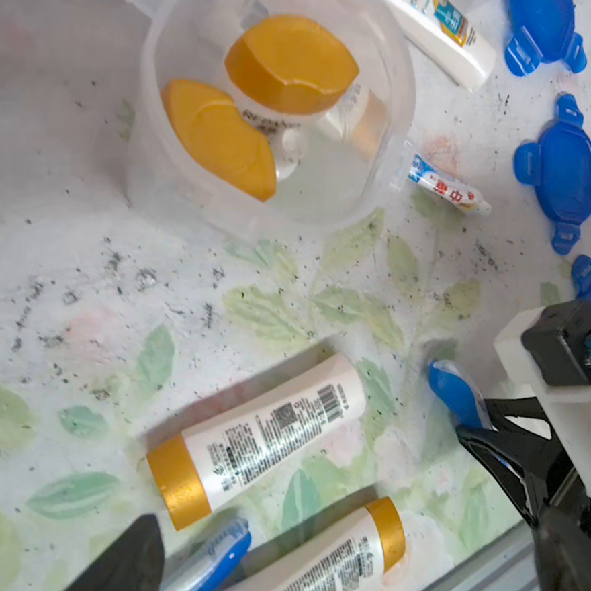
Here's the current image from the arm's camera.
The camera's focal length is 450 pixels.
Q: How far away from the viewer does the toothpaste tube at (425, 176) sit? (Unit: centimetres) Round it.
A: Roughly 30cm.
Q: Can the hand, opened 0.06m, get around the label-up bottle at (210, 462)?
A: Yes.
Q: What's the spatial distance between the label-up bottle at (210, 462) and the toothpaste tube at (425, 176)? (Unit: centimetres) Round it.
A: My estimate is 20cm.
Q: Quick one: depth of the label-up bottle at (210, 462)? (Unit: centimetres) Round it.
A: Maybe 22cm.
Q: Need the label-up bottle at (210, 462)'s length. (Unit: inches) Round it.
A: Around 4in long.
